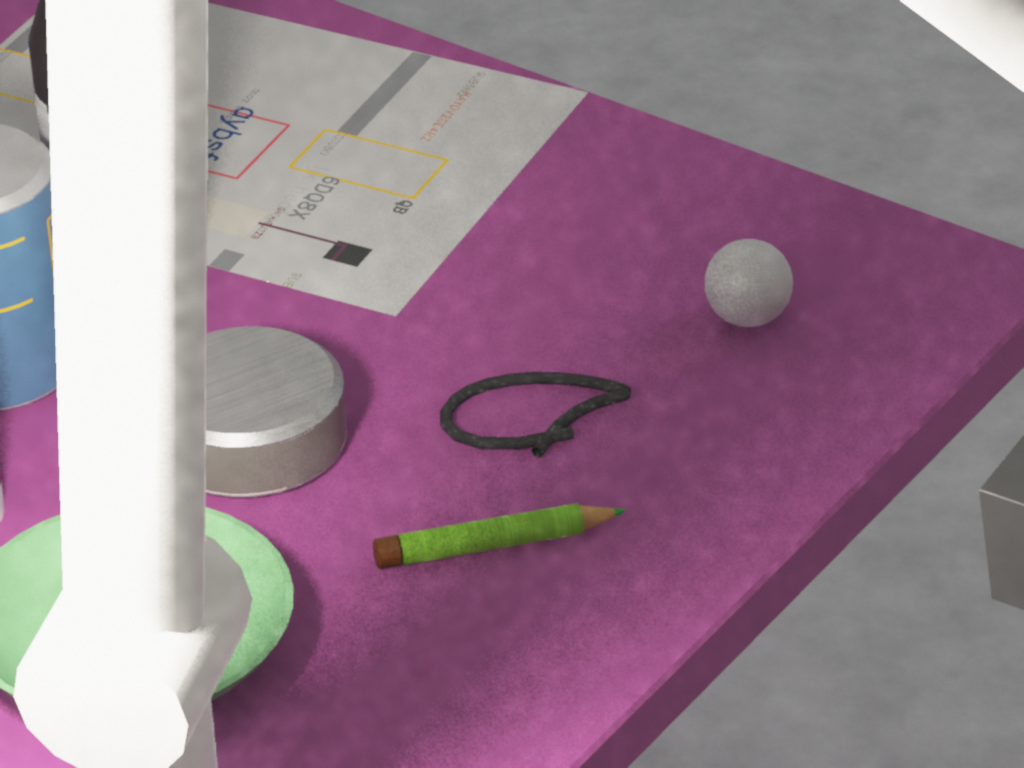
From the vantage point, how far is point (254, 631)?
4.440 feet

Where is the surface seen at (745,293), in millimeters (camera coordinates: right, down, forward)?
(104, -40, 1507)

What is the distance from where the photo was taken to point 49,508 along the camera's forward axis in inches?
56.64

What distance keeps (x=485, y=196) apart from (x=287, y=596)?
1.105 ft

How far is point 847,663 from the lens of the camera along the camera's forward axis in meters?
2.497

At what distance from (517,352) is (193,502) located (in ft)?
1.425

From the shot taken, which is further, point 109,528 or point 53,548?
point 53,548

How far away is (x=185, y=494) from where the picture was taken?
1095 mm

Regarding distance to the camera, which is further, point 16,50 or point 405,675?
point 16,50

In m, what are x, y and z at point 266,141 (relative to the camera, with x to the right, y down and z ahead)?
(-0.121, -0.119, 1.665)

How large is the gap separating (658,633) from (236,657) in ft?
0.558

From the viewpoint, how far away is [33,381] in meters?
1.487

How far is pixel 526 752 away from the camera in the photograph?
1311mm

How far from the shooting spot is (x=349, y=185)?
5.355ft

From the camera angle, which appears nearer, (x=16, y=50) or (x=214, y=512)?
(x=214, y=512)

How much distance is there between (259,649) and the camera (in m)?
1.336

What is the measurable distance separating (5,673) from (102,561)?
0.242 m

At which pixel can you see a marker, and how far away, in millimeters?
[488, 534], 1401 millimeters
